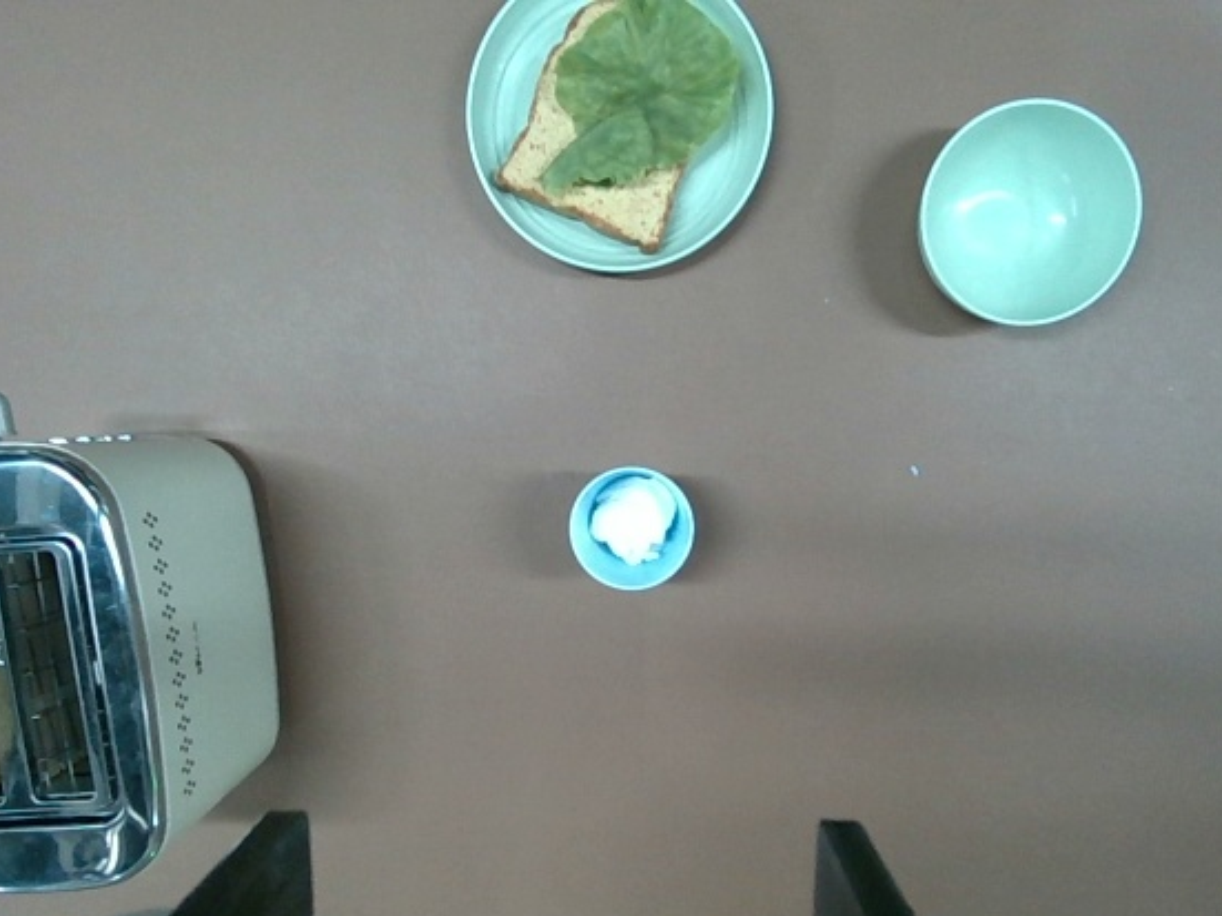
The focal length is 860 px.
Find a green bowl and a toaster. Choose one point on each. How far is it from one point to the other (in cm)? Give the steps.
Green bowl: pixel (1034, 200), depth ≈ 56.4 cm
Toaster: pixel (103, 555), depth ≈ 45.1 cm
Difference in the image plane ≈ 59.5 cm
Depth difference = 56.4 − 45.1 = 11.3 cm
Distance = √(difference in the image plane² + depth difference²) = √(59.5² + 11.3²) = 60.6 cm
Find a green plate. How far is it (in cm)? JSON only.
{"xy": [491, 78], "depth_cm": 56.4}
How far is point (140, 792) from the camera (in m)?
0.473
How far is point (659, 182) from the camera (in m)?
0.562
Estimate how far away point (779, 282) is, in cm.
59.1
